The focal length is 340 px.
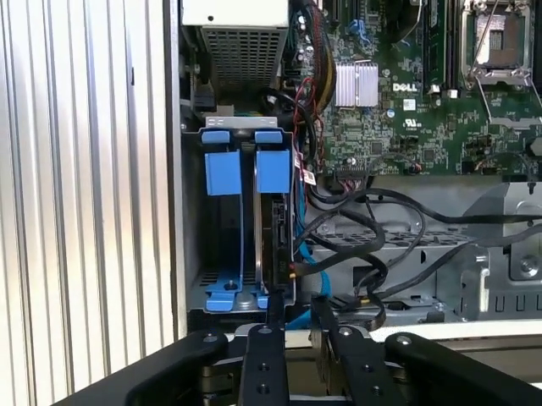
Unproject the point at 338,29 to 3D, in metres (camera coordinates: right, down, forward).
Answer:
(0.069, -0.182, 0.339)

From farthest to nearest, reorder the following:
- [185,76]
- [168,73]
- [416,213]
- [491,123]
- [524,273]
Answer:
[416,213]
[491,123]
[524,273]
[185,76]
[168,73]

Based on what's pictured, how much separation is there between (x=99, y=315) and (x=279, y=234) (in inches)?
9.78

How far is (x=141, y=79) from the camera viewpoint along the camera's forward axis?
34.7 cm

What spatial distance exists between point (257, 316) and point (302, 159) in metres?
0.147

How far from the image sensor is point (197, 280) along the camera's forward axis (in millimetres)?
263

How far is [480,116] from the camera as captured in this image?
0.360 m

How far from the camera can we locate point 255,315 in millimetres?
211

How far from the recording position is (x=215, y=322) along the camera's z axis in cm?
20.9

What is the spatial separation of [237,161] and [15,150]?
0.272 m

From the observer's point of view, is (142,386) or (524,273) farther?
(524,273)

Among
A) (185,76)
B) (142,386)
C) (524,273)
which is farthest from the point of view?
(524,273)

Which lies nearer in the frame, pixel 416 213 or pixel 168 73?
pixel 168 73

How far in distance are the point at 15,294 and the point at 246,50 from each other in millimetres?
336

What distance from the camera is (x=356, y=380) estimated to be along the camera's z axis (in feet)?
0.262

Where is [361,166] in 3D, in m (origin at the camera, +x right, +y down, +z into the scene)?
(0.095, -0.043, 0.350)

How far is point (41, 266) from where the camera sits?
1.123ft

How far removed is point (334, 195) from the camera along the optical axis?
348mm

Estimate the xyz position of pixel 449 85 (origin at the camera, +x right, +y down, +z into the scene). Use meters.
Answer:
(0.182, -0.125, 0.339)

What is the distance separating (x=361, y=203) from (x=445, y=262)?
4.44 inches

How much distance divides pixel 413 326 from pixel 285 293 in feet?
0.271

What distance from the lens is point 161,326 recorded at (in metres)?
0.359

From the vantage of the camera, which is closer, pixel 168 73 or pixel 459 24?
pixel 168 73
